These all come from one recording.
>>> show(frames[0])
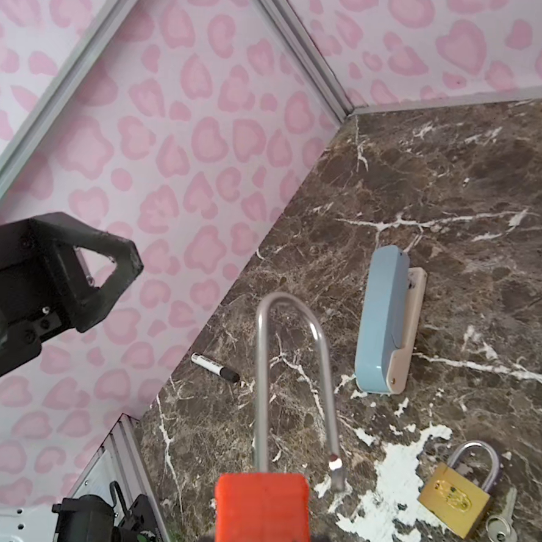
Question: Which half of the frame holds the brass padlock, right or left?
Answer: right

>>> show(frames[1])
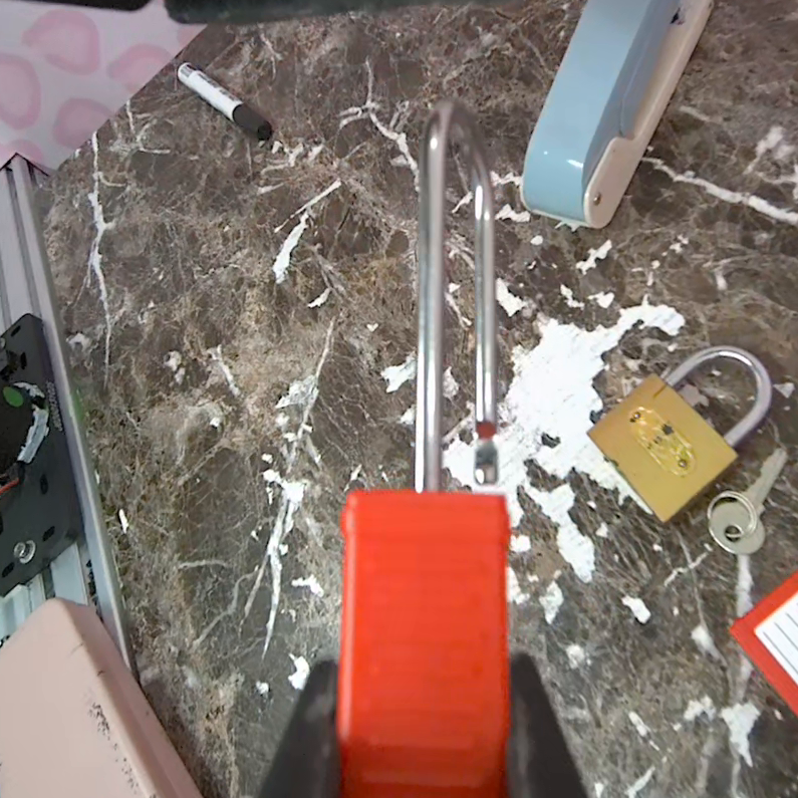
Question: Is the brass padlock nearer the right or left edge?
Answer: right

